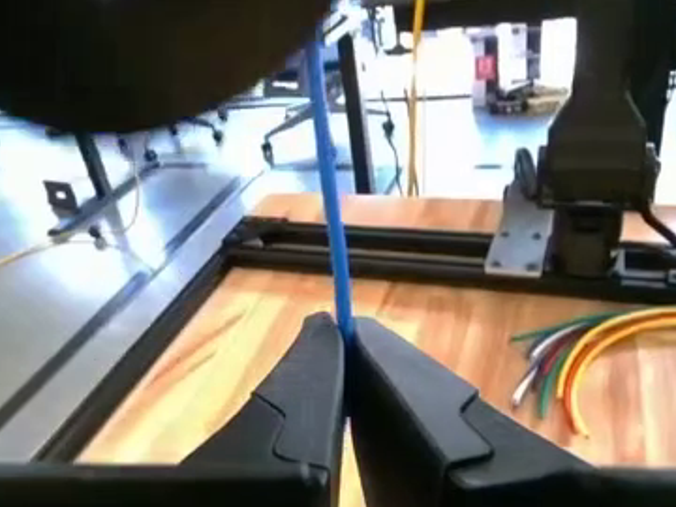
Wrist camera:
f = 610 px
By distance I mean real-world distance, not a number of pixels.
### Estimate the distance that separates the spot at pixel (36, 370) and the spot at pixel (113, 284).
Roughly 18.2 inches.

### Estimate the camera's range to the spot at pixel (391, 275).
Roughly 23.6 inches.

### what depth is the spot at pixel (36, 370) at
Roughly 71.8 inches.

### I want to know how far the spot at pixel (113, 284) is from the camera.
Roughly 86.3 inches.

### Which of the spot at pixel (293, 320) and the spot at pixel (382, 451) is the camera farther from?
The spot at pixel (293, 320).

